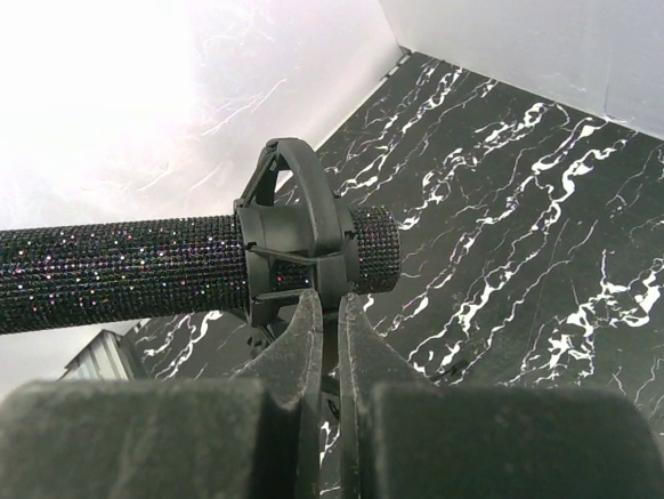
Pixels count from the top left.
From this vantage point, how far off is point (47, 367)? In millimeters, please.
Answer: Estimated at 770 mm.
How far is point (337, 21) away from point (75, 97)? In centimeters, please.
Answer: They're about 41.5 cm apart.
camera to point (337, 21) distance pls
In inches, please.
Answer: It's 28.8 in away.
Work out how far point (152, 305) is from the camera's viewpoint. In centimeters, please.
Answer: 16.7 cm, roughly.
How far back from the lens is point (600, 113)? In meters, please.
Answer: Somewhere near 0.571 m.
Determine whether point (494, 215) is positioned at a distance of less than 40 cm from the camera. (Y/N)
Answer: N
